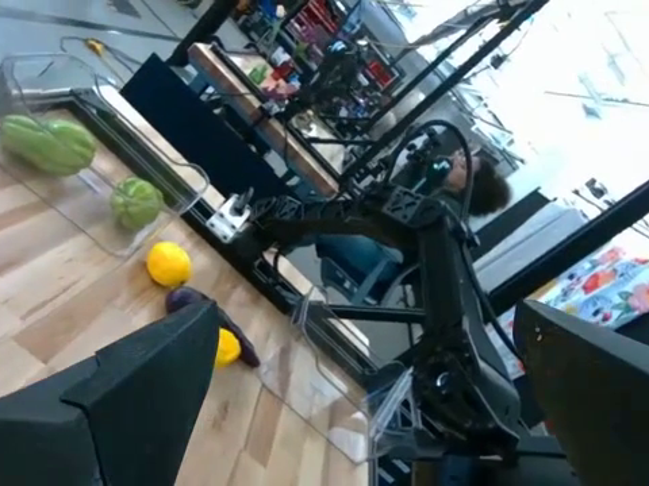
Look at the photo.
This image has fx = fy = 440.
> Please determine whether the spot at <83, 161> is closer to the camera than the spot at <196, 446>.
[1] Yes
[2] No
[2]
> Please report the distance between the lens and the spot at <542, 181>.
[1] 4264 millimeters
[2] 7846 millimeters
[1]
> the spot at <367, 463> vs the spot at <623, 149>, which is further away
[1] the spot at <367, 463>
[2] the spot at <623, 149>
[2]
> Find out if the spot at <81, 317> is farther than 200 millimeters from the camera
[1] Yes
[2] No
[1]
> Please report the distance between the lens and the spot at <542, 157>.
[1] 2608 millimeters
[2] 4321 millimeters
[2]
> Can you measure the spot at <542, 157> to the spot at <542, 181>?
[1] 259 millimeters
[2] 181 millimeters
[1]
